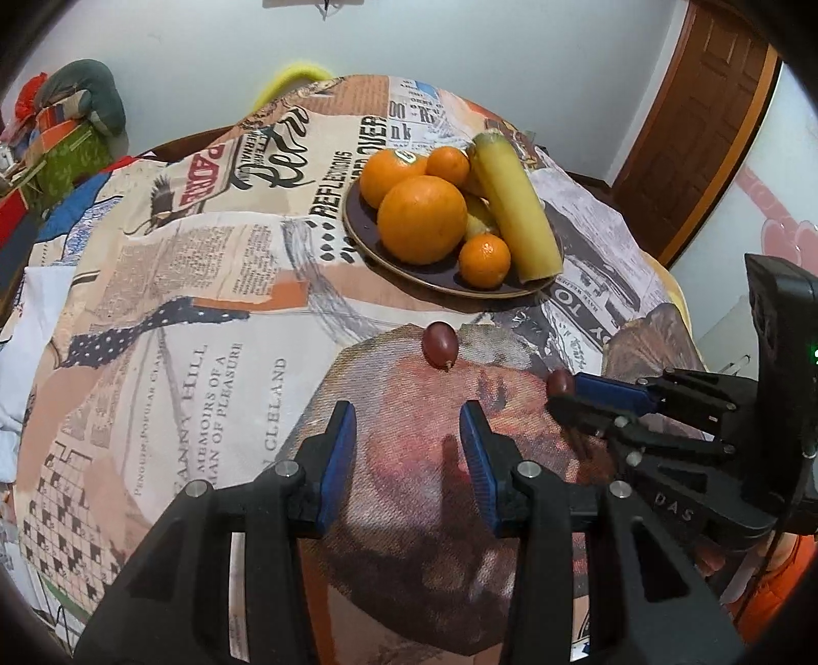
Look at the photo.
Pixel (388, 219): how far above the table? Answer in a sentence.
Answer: It's 4 cm up.
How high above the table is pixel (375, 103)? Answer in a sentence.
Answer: Its height is 2 cm.
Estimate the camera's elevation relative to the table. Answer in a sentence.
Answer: It's 14 cm up.
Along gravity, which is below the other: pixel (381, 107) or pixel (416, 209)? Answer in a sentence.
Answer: Pixel (381, 107) is lower.
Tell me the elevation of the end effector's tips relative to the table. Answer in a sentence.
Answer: The drop is 2 cm.
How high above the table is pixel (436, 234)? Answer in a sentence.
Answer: It's 3 cm up.
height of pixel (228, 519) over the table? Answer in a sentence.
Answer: It's 6 cm up.
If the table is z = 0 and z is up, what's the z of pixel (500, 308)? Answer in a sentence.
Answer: Its height is 0 cm.
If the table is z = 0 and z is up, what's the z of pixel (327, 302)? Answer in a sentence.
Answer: Its height is 0 cm.
